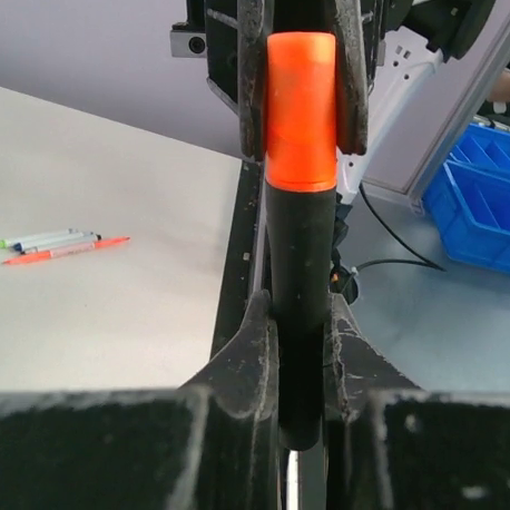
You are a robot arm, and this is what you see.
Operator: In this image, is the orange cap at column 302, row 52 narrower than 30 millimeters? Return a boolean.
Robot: true
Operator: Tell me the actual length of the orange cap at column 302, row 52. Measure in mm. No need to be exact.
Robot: 33 millimeters
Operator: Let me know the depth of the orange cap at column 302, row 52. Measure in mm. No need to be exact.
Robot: 99 millimeters
